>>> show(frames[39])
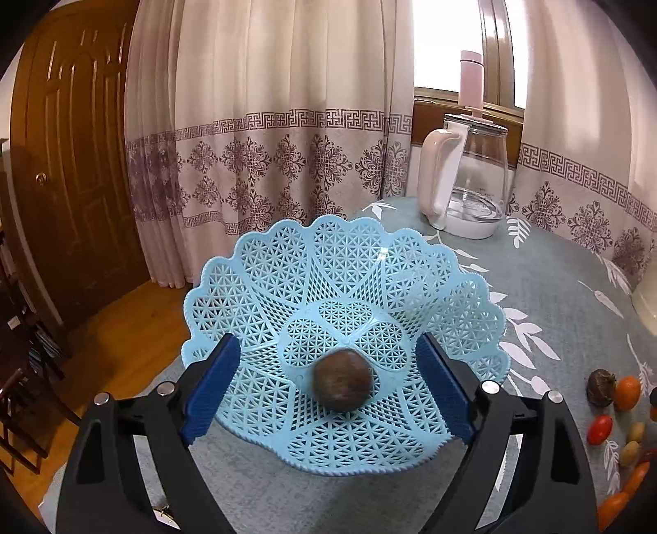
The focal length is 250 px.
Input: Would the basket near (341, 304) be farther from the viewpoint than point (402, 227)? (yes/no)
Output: no
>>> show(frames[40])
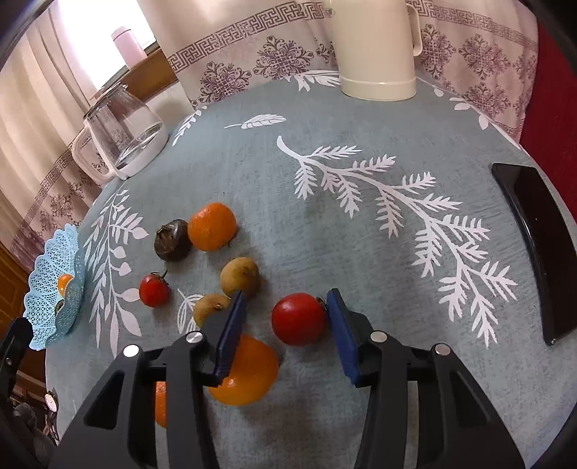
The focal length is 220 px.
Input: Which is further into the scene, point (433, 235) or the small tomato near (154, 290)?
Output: the small tomato near (154, 290)
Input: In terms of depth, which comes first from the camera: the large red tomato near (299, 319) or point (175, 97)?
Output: the large red tomato near (299, 319)
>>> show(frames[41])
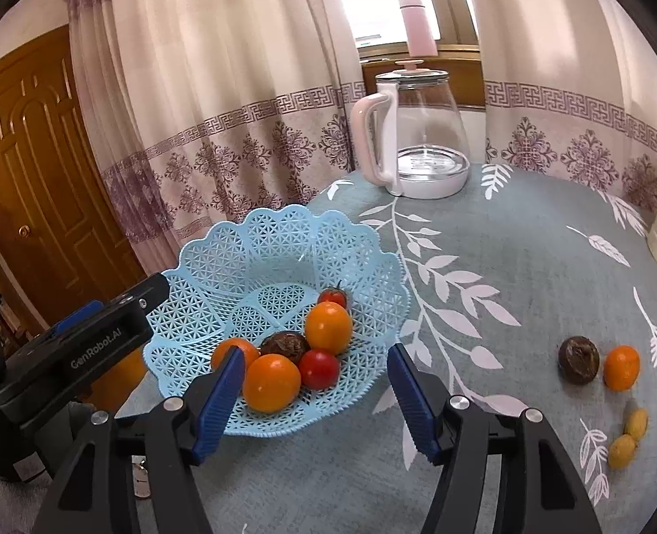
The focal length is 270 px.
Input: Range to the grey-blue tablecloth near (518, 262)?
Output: roughly 0.244m
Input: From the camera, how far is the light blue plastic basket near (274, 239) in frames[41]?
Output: roughly 0.283m
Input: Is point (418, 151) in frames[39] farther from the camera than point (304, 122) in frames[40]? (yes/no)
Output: yes
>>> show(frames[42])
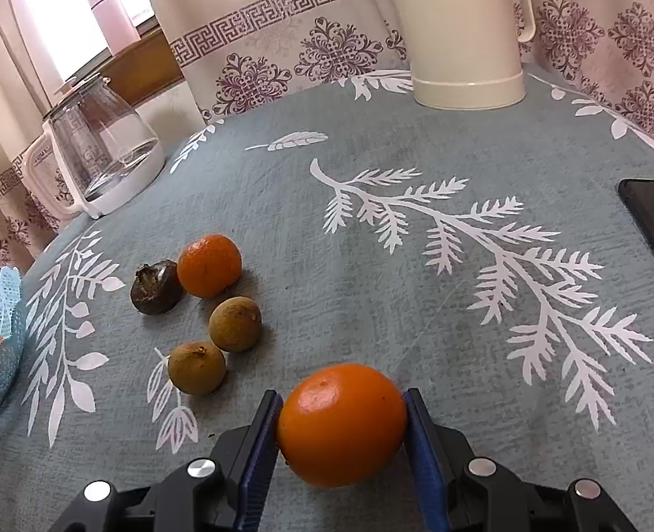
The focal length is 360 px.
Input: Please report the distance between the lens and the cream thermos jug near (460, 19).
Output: roughly 0.262m
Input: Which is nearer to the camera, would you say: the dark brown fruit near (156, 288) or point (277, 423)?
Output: point (277, 423)
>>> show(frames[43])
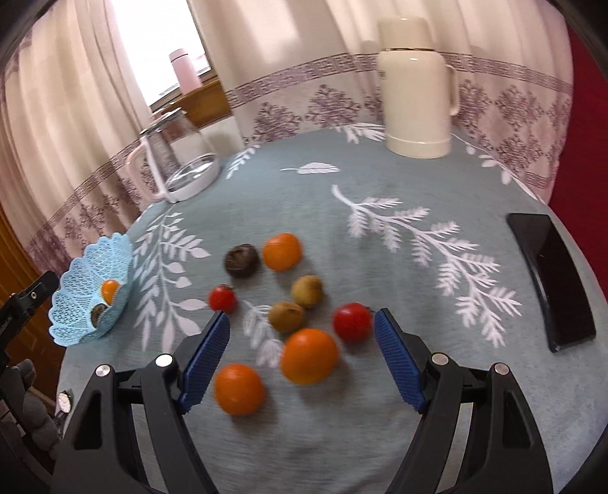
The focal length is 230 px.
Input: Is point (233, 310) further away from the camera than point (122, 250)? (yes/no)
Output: no
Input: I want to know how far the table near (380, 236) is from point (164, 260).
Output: roughly 0.306m
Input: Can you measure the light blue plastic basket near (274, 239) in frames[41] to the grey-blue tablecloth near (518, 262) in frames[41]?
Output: roughly 0.266m
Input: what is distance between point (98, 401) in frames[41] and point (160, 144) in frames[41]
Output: roughly 1.389m
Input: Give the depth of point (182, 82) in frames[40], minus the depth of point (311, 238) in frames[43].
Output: 0.132m
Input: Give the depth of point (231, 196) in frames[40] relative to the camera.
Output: roughly 0.211m
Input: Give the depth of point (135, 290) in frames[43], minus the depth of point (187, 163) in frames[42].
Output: -0.156m
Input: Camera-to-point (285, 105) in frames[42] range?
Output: roughly 0.480m
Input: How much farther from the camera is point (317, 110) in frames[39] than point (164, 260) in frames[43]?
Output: 0.256m
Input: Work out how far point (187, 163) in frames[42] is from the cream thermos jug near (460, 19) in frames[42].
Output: roughly 0.365m
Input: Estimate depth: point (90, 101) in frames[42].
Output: roughly 0.387m
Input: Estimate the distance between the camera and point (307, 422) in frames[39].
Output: roughly 0.129m
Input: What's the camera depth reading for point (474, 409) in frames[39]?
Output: roughly 0.060m
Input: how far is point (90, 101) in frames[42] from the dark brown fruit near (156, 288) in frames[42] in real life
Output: roughly 0.373m
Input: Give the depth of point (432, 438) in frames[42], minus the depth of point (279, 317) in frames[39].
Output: -0.116m
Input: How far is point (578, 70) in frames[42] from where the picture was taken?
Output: roughly 0.416m
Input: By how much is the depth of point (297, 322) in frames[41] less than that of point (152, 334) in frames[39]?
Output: 0.823m
